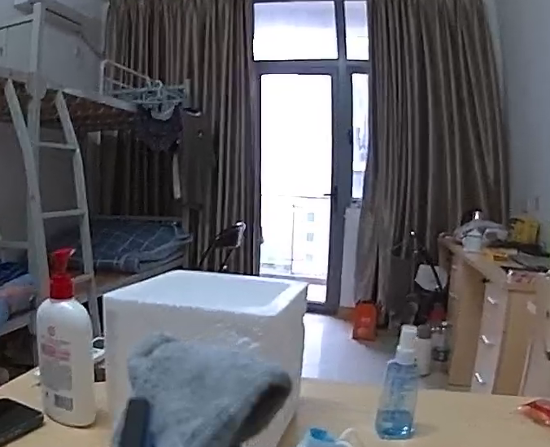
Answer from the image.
Say the depth of the lotion pump bottle. In centimeters, please. A rough figure will do. If it isn't there, say "can't see it".
47
How far is the point at (446,210) from me, looking through this camera (centimeters)? A rough figure will do.
355
Where in the image do you see the white styrofoam box, and how far from the camera (in centimeters)? If it isn't there, say "can't see it".
(217,317), 42 centimeters
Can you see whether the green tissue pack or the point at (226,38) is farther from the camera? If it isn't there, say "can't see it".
can't see it
Is distance camera to the point at (373,67) smaller than 700 centimeters?
yes
At which pixel can you see a blue spray bottle, and how far away, in centimeters? If it isn't there, say "can't see it".
(397,391), 51 centimeters
